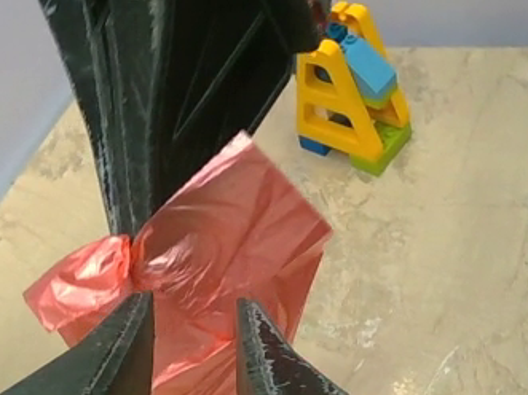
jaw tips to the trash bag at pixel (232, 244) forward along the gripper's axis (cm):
2.0
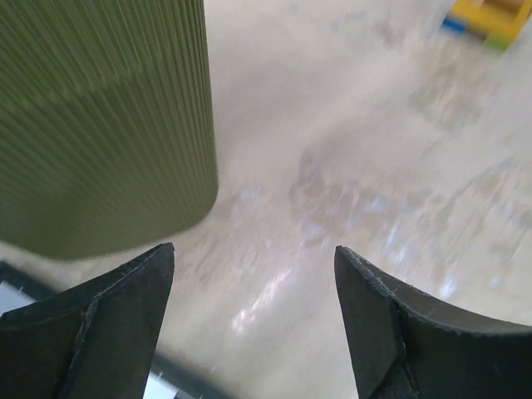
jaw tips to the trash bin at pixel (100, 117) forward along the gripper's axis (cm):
5.6
